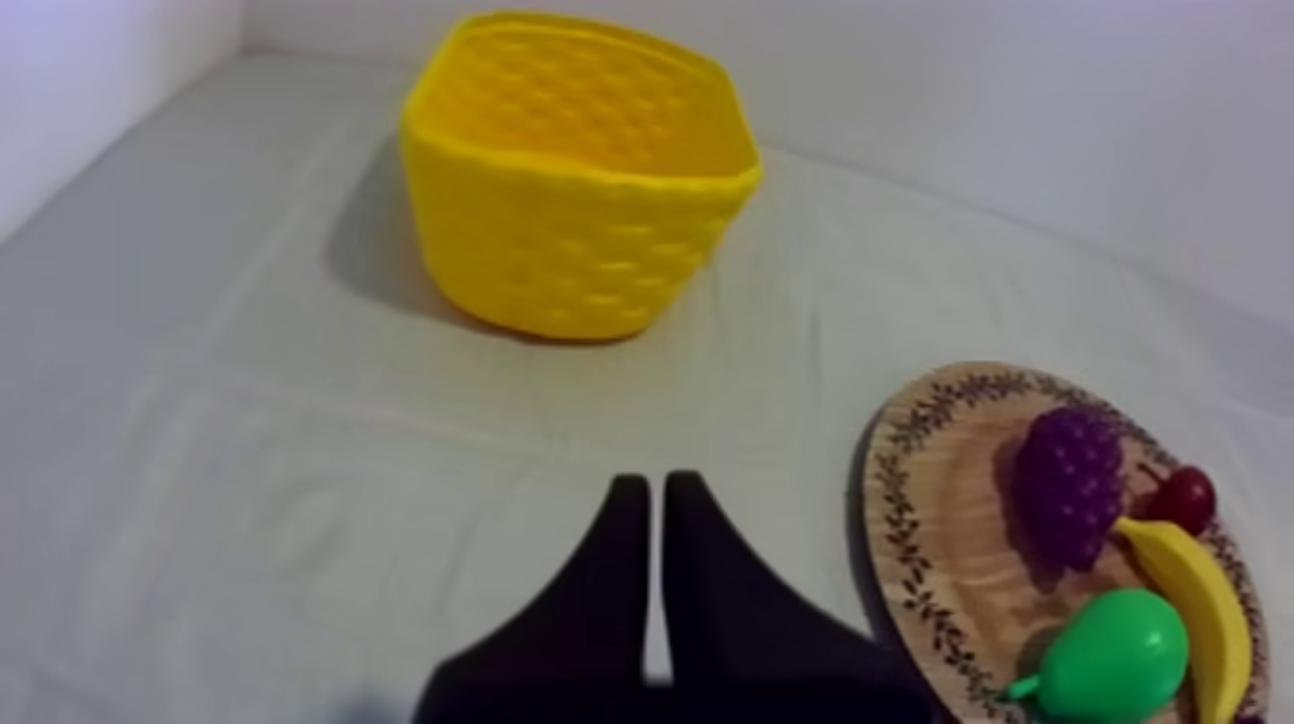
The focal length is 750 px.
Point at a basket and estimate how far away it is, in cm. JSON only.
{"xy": [576, 170], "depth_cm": 33.4}
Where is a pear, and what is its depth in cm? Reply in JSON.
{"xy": [1115, 657], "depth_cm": 27.4}
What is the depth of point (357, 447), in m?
0.346
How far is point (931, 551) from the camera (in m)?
0.359
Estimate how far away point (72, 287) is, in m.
0.370
